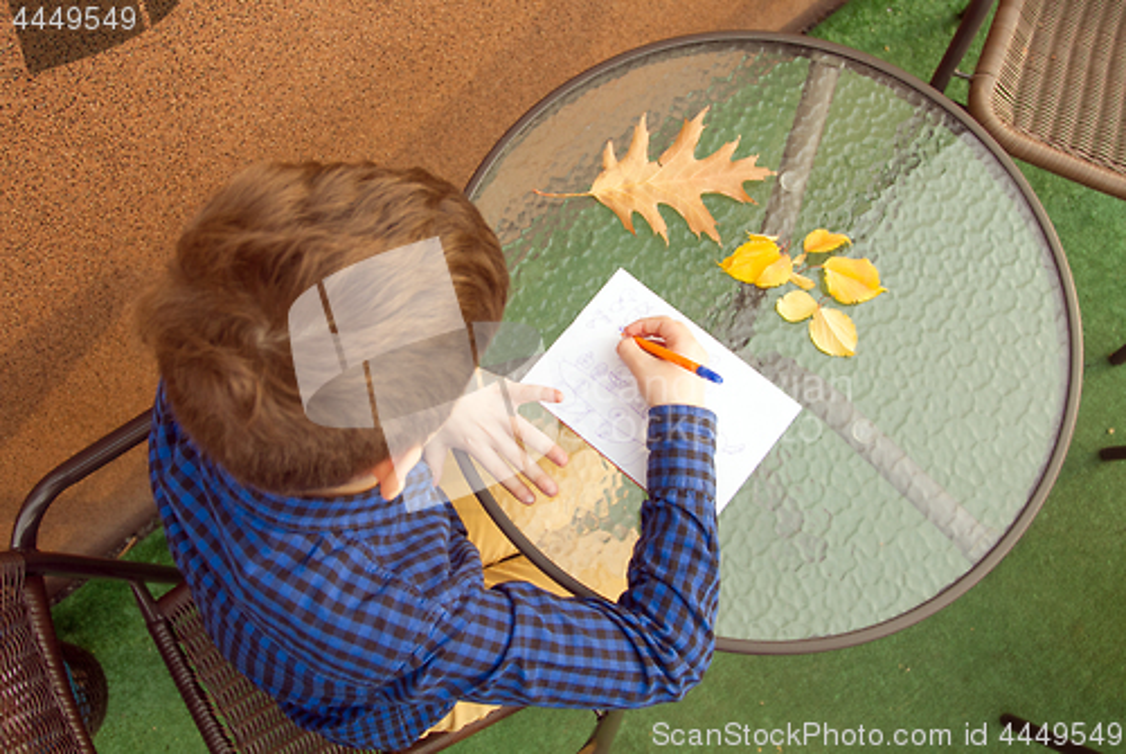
which one closer to camera, the point at (21, 232) or the white sheet of paper?
A) the white sheet of paper
B) the point at (21, 232)
A)
The white sheet of paper near (624, 406) is how far from the autumn leaf near (672, 181)?
A) 23.1 centimetres
B) 5.4 centimetres
C) 11.2 centimetres
D) 47.8 centimetres
A)
is the camera less than 32 centimetres away from the autumn leaf near (672, 181)
A) Yes
B) No
B)
Give the depth of the point at (861, 172) relative to the camera.
A) 41.2 centimetres
B) 80.0 centimetres
B)
What's the camera's distance to the point at (16, 25)?
A) 176.6 centimetres
B) 80.4 centimetres
C) 16.7 centimetres
D) 36.6 centimetres
B)
How far is the point at (21, 232) from the round glass table near (863, 419)?
A) 88.1 centimetres
B) 176.3 centimetres
A)
What's the distance from my viewpoint to the round glass table?
A) 73.7 centimetres
B) 45.6 centimetres
A)
What's the depth to the point at (859, 302)?
A) 50.8 centimetres
B) 33.8 centimetres
C) 22.5 centimetres
D) 76.3 centimetres
D)
